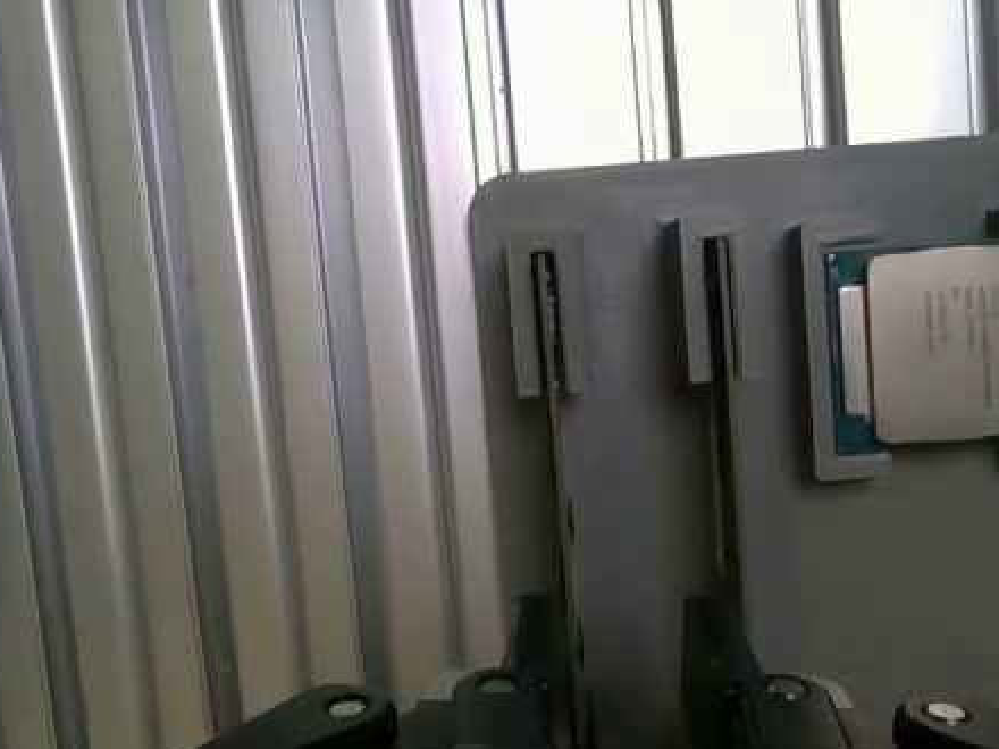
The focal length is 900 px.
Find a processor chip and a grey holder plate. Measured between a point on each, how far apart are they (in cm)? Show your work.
Processor chip: at (959, 312), depth ≈ 19.4 cm
Grey holder plate: at (952, 573), depth ≈ 21.3 cm
Gap in the image plane ≈ 6.2 cm
Depth gap = 21.3 − 19.4 = 1.9 cm
Distance = √(gap in the image plane² + depth gap²) = √(6.2² + 1.9²) = 6.5 cm
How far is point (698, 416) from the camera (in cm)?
21.0
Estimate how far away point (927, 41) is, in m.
0.214
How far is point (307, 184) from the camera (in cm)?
22.0
